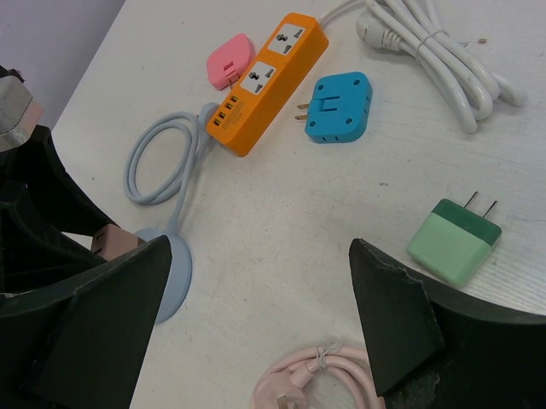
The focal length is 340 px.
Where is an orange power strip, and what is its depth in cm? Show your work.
Position in the image: (299, 42)
Edge pixels: (223, 143), (315, 19)
Span in pixels = √((315 - 223)² + (143 - 19)²) = 154 px
Actual span ≈ 15.6 cm
Distance from the camera = focal length × actual span / span in pixels = 340 × 15.6 / 154 = 34.4 cm
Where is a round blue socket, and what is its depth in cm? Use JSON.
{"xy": [179, 280], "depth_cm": 35.3}
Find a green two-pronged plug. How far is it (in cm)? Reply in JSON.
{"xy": [455, 239], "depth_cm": 21.0}
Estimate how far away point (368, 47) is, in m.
0.33
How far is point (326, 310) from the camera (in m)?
0.27
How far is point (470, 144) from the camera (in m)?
0.25
